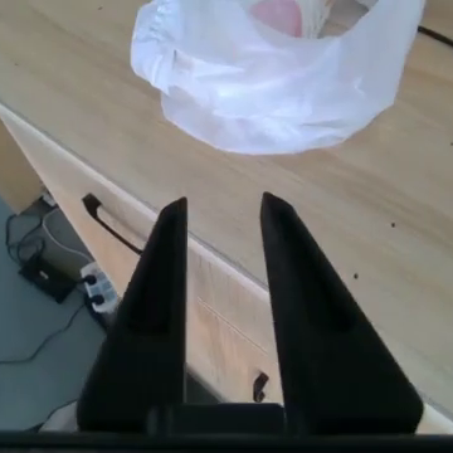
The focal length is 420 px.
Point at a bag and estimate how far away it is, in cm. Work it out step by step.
Pixel: (271, 88)
Edges: (142, 77), (399, 77)
Span in the image = 399 - 142 = 257 px
Real span ≈ 20.4 cm
Distance from the camera = focal length · real span / span in the image = 420 · 20.4 / 257 = 33.3 cm
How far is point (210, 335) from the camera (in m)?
0.54
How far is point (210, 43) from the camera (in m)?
0.29
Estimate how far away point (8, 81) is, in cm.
47.2
